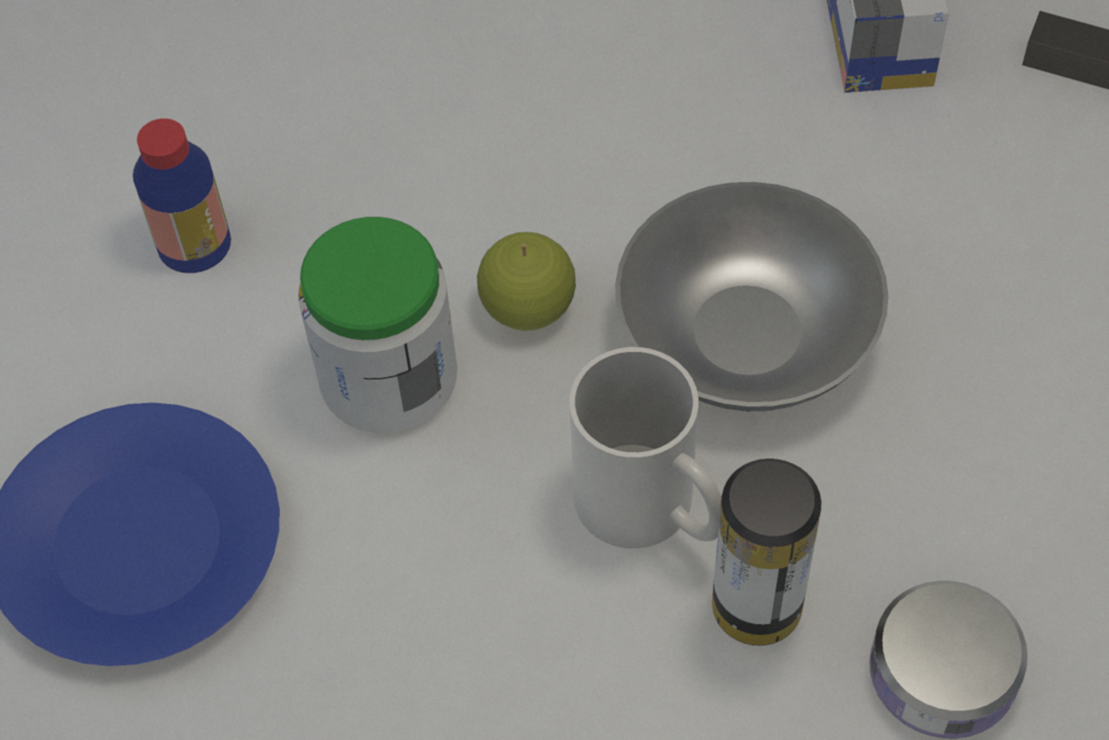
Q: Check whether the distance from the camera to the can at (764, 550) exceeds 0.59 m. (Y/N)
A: Y.
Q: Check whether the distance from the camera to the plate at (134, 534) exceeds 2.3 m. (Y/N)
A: N.
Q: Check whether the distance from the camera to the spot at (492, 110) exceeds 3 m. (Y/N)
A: N.
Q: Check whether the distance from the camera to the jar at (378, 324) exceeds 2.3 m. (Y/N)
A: N.
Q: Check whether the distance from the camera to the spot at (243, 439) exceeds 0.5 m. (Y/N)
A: Y.
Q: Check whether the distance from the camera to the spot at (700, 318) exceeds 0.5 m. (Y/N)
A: Y.
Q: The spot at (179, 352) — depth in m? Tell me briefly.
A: Depth: 1.25 m.
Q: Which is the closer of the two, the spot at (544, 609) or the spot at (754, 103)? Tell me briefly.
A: The spot at (544, 609), by the look of it.
